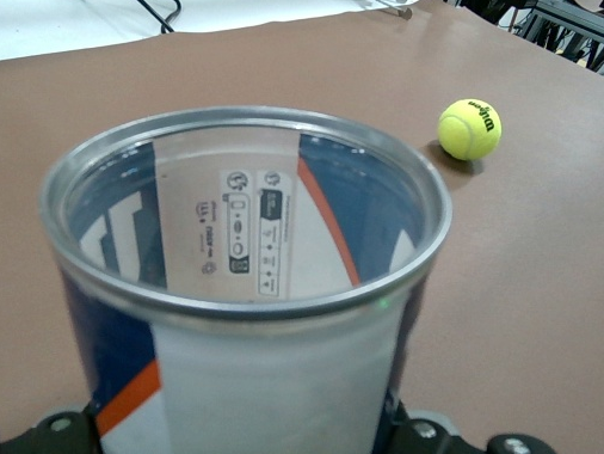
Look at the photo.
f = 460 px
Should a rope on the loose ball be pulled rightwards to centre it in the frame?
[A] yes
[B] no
[B] no
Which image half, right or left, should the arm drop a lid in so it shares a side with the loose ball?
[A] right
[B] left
[A] right
